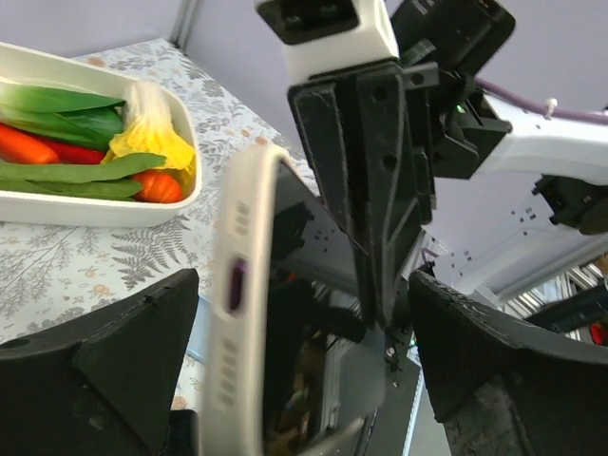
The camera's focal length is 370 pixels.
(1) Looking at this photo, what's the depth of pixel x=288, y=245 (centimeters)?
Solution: The depth is 9.6 cm.
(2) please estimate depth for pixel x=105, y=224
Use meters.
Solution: Somewhere near 0.505 m.
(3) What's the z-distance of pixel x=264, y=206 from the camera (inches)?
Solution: Its depth is about 3.0 in.
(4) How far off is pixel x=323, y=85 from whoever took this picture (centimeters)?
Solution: Approximately 18.6 cm.
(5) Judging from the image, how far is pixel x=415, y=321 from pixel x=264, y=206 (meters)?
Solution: It comes to 0.087 m.
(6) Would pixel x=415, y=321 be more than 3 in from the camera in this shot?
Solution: Yes.
